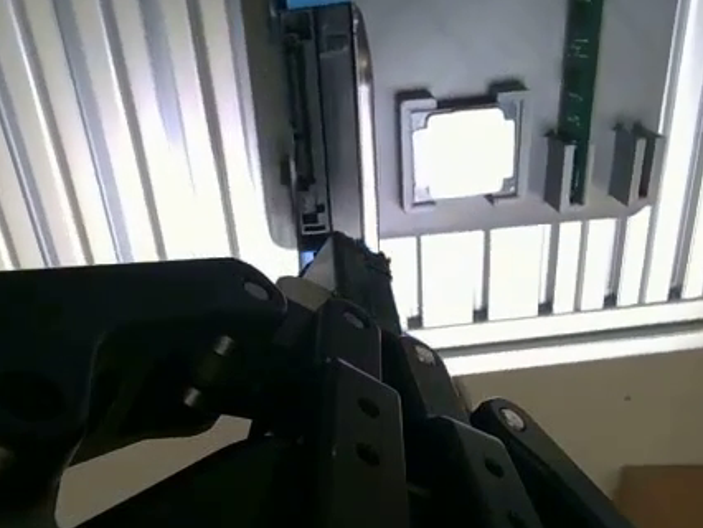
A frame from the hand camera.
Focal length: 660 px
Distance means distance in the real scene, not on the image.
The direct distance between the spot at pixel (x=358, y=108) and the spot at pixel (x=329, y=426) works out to 114 mm.
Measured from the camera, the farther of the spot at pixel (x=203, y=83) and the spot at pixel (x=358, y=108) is the spot at pixel (x=203, y=83).
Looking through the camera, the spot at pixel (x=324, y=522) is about 69 mm away.
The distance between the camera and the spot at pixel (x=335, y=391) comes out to 92 mm.
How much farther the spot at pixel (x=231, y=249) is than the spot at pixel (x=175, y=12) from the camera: 53 mm.
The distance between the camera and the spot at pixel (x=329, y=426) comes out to 85 mm.
